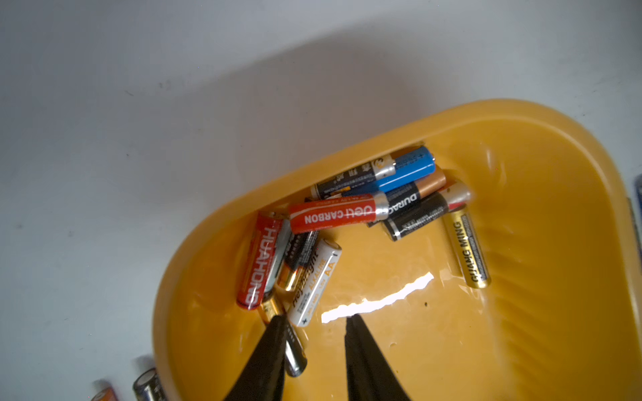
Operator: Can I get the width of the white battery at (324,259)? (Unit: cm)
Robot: ~1.4 cm
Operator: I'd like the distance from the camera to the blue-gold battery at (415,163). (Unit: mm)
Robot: ~108 mm
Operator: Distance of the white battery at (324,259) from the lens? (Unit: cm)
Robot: ~12.1 cm
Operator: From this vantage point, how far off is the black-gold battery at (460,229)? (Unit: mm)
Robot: ~125 mm
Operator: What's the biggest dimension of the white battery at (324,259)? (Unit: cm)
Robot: ~5.1 cm
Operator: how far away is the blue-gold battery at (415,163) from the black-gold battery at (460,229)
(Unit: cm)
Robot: ~4.8 cm
